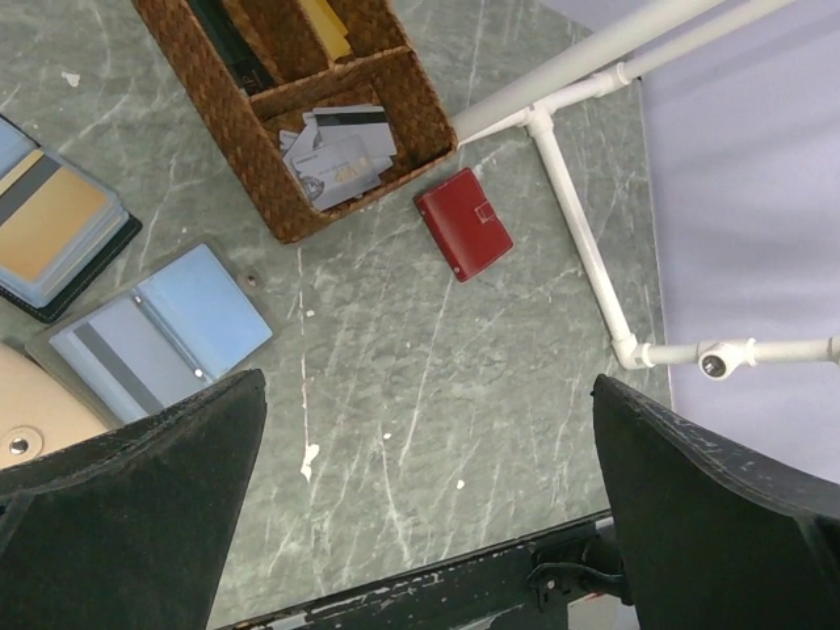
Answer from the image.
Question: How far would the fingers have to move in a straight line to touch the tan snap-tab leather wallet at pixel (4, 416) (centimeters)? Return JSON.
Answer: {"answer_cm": 35.6}

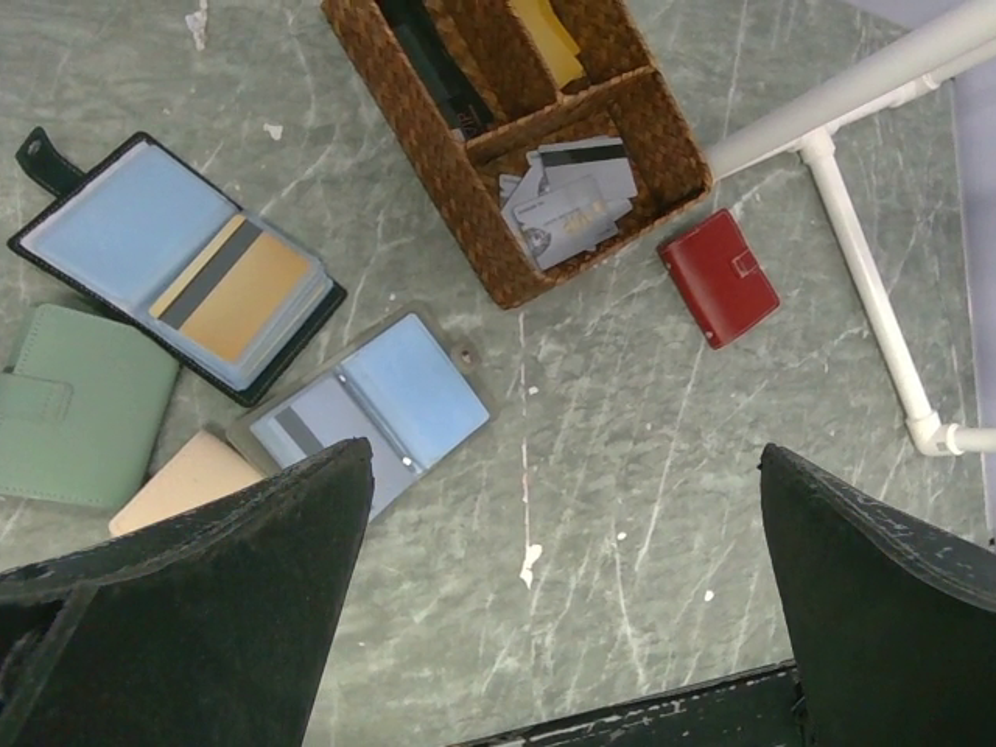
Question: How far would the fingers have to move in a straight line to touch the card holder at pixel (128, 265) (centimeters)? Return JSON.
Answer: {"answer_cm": 37.3}

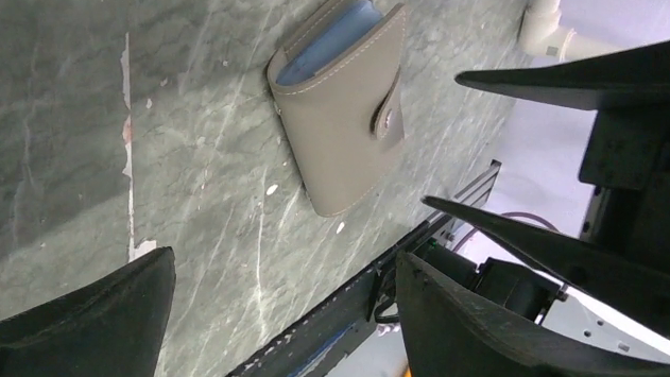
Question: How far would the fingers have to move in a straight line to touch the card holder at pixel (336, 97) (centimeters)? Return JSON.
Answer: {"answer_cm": 8.9}

